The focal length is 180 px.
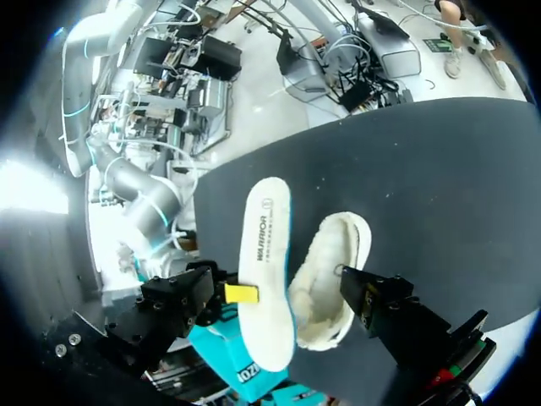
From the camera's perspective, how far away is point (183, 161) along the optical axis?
1185 mm

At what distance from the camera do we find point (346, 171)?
0.264 m

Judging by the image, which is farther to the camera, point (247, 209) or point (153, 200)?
point (153, 200)

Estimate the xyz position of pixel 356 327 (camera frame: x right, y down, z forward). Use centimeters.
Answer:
(14.9, 22.1, 25.1)

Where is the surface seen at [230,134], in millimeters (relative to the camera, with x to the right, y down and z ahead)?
(-466, -764, 1703)

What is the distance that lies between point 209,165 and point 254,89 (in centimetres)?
86.5

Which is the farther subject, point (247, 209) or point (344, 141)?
point (344, 141)

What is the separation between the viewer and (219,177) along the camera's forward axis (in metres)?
0.516

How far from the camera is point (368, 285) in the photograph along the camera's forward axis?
2.82 inches

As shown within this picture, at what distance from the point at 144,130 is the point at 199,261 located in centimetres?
386.8

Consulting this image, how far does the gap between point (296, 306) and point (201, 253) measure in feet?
1.716

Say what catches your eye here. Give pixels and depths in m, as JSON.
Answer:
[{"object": "insole", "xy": [264, 271], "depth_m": 0.189}]

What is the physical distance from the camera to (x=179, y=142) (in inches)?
103.61

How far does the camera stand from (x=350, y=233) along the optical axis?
22.0 centimetres

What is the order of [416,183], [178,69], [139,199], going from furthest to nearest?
[178,69]
[139,199]
[416,183]

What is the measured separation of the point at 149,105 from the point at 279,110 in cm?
149.2

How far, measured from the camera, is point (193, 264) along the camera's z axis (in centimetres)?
25.0

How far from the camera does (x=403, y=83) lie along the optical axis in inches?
22.81
